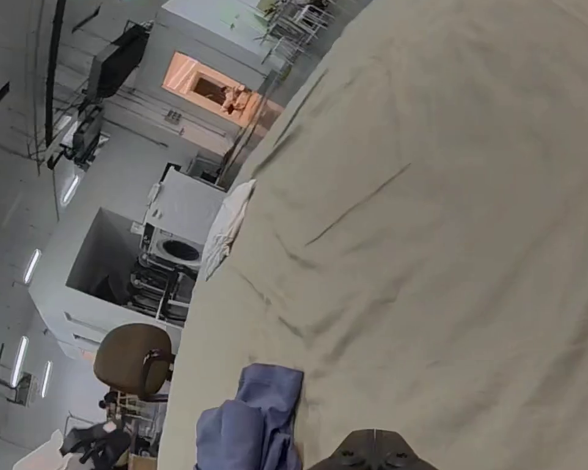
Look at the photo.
Q: Estimate how far from the lens the spot at <288, 253> is. (in inches)
A: 18.7 in
Q: Verify: the spot at <567, 152> has smaller depth from the camera than the spot at <250, 99>. Return a boolean.
A: True
Q: Find the real distance, not the image one, between the spot at <99, 163> and the spot at <250, 99>. (in inches)
A: 142.4 in
Q: From this vantage point, how far off is the spot at <318, 74>, in inches?
A: 33.6 in
Q: Which object lies further away from the lens, the spot at <431, 411> or the spot at <99, 163>?
A: The spot at <99, 163>
Q: How far away from the viewer does the spot at <273, 91> sit, in inches?
A: 236.8 in
Q: How far is the spot at <431, 411> located from the spot at <567, 152>, in inches?
A: 6.8 in
